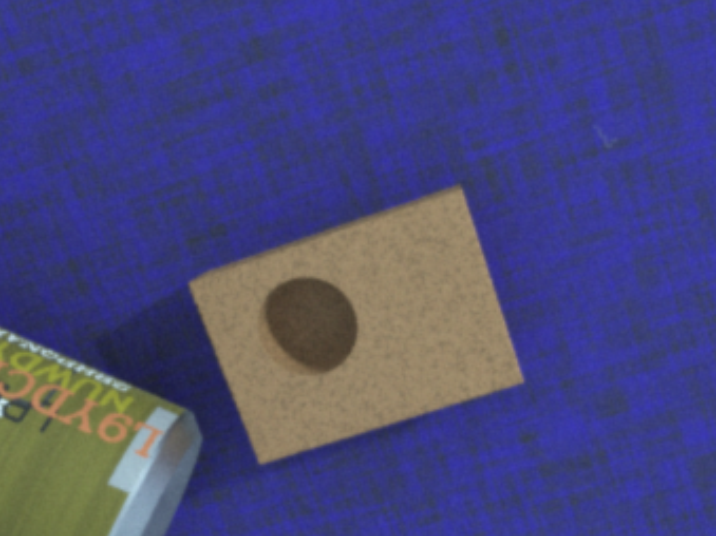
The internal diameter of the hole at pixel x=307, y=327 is 2.2 centimetres.
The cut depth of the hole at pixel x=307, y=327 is 1.2 centimetres.
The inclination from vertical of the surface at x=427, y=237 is 90 deg.
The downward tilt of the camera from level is 80 deg.
